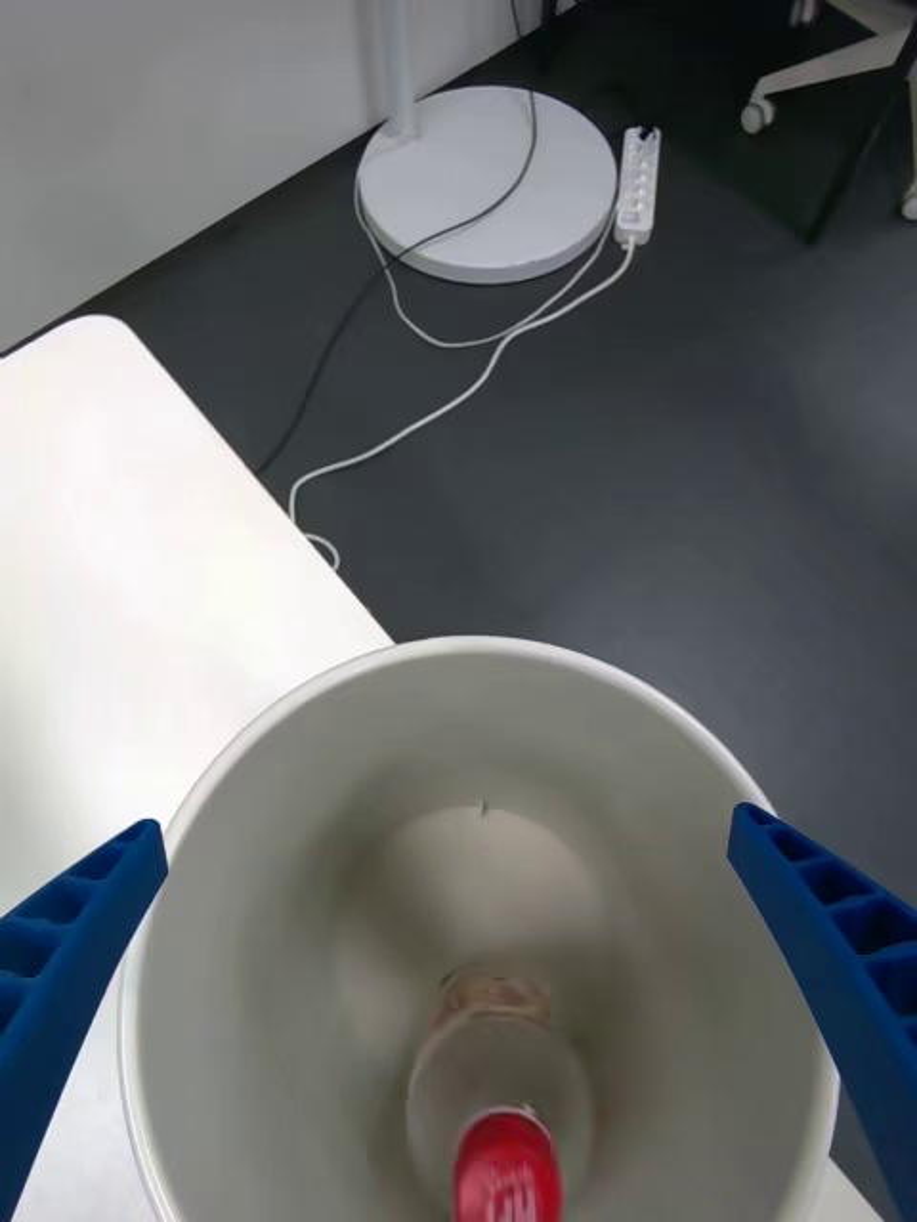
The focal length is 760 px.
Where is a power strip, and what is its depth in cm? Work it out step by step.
Location: (639, 180)
Opposite edges: (619, 187), (655, 191)
Apparent span = √((655 - 619)² + (191 - 187)²) = 36 px
Actual span ≈ 7.8 cm
Depth = focal length · actual span / apparent span = 760 · 7.8 / 36 = 164.7 cm
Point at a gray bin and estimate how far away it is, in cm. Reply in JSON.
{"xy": [285, 858], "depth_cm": 32.5}
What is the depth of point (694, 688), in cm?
119.7
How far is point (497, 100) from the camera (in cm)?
176.6
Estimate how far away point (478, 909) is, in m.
0.428
